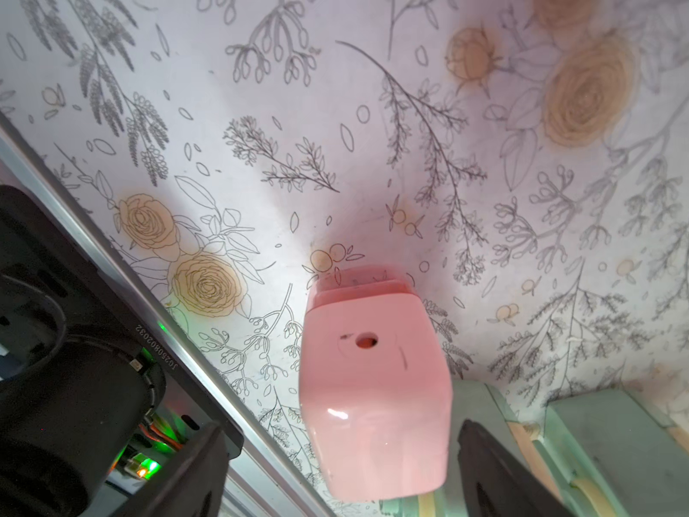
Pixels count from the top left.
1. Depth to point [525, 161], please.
13.9 centimetres
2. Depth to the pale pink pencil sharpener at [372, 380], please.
9.5 centimetres
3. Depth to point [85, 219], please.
14.0 centimetres
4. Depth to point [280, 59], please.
11.9 centimetres
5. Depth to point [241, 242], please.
15.0 centimetres
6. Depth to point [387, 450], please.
10.1 centimetres
